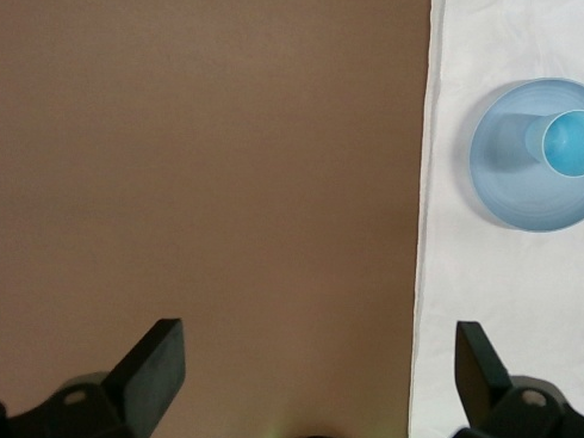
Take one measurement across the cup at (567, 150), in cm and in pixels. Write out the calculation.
Real span ≈ 7.7 cm
Endpoints: (567, 111), (567, 176)
Span in pixels = 176 - 111 = 65 px
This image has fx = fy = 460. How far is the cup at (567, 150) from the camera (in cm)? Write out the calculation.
Depth = focal length * real span / span in pixels = 460 * 7.7 / 65 = 54.5 cm
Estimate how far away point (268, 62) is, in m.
0.589
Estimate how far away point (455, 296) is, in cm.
63.7
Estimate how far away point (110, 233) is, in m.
0.631
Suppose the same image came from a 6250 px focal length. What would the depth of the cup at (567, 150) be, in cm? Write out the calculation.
Depth = focal length * real span / span in pixels = 6250 * 7.7 / 65 = 740.4 cm
